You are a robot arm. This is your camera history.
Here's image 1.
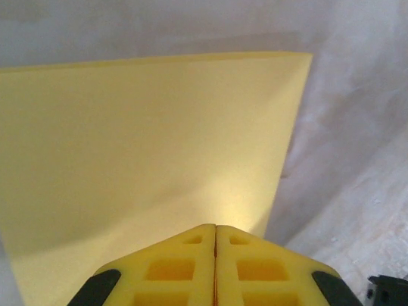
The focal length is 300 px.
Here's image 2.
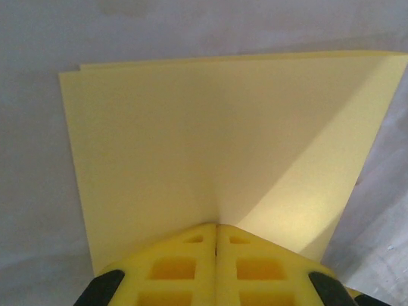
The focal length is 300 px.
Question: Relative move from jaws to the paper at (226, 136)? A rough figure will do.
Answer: right: 0 centimeters, then up: 4 centimeters, then back: 0 centimeters

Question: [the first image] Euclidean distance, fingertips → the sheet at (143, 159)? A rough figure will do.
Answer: 3 centimeters

